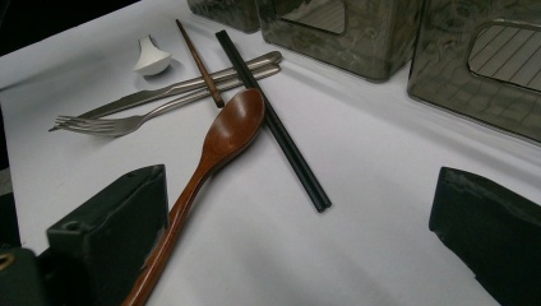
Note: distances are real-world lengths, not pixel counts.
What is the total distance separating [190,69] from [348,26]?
0.167m

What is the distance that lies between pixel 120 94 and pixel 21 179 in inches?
4.43

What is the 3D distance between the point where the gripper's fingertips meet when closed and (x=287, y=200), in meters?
0.054

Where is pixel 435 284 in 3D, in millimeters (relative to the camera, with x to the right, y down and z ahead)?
(72, 57, 119)

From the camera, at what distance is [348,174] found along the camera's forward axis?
0.547 feet

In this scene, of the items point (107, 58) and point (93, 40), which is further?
point (93, 40)

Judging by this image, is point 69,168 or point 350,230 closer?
point 350,230

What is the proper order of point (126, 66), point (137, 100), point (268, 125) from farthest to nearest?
point (126, 66), point (137, 100), point (268, 125)

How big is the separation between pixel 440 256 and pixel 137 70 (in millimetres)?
290

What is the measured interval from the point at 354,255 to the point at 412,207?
1.64 inches

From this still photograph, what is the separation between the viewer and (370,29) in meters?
0.195

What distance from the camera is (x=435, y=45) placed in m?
0.167

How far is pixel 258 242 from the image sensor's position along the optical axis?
14.8 cm

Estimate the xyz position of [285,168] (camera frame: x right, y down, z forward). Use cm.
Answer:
(1.0, 1.0, 17.9)

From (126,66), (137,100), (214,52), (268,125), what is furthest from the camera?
(126,66)

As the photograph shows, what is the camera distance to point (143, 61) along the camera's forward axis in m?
0.289

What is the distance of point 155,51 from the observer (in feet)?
0.996

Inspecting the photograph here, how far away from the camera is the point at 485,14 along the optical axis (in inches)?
5.46

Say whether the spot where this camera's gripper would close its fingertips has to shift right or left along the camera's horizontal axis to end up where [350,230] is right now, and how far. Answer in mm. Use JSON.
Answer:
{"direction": "right", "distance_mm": 32}

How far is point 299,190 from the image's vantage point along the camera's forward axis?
166mm

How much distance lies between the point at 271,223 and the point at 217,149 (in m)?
0.064

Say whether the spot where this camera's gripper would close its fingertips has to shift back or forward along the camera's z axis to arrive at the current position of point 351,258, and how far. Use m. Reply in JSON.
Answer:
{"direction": "forward", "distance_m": 0.021}

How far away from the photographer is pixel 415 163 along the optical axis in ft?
0.532

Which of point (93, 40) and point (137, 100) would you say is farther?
point (93, 40)

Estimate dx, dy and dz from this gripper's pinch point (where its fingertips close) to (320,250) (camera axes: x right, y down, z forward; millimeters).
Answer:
(17, 42, 27)

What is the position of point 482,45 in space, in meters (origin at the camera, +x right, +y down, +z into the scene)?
(0.173, -0.088, 0.224)

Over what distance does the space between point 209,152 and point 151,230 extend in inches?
4.35
